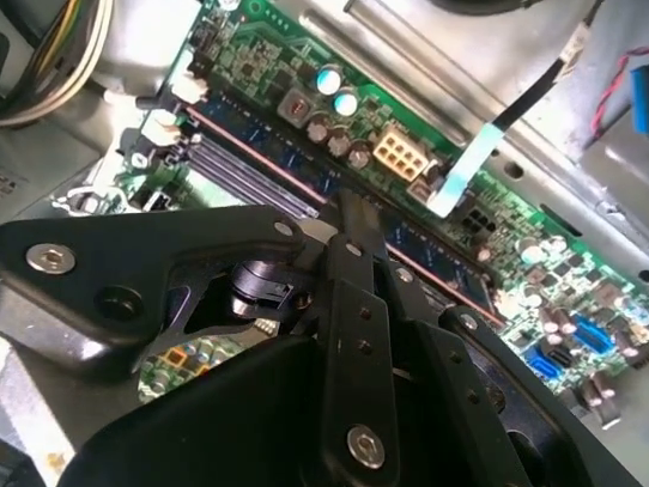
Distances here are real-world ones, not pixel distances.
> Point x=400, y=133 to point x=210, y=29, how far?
roughly 76 millimetres
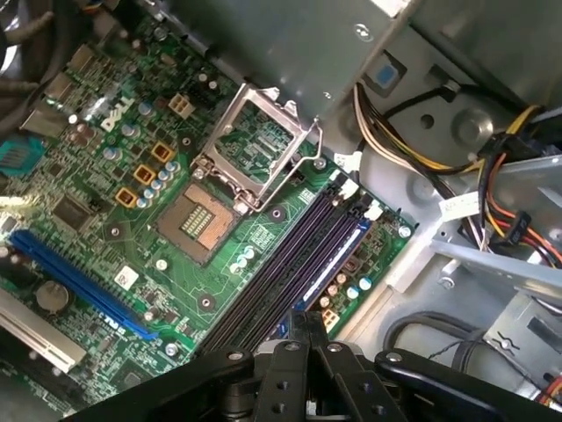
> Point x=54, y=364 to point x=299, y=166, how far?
roughly 196 millimetres
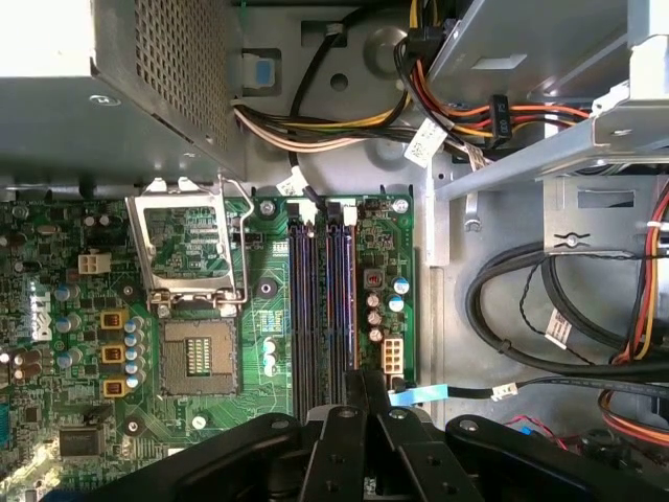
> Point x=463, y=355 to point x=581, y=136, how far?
roughly 172 millimetres
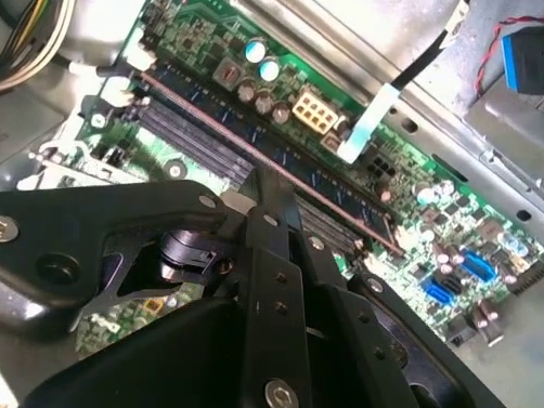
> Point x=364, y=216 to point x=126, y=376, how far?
roughly 151 millimetres
